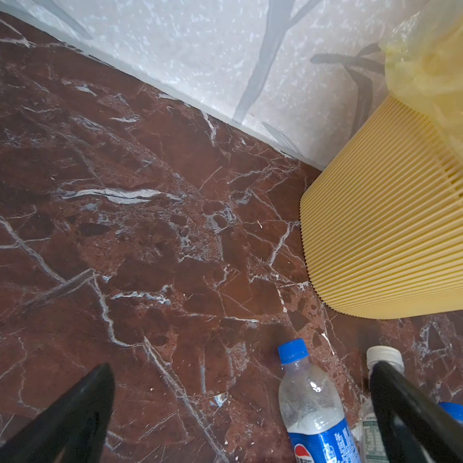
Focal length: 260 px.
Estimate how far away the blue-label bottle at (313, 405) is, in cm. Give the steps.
True size ~ 6.0 cm
Opposite edges: (281, 417), (339, 397)
Apparent size = sqrt((339 - 281)**2 + (417 - 397)**2) = 61 px
Distance = focal length * true size / apparent size = 260 * 6.0 / 61 = 25.6 cm
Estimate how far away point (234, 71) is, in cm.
40.2
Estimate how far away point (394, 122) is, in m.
0.254
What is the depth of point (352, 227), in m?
0.295
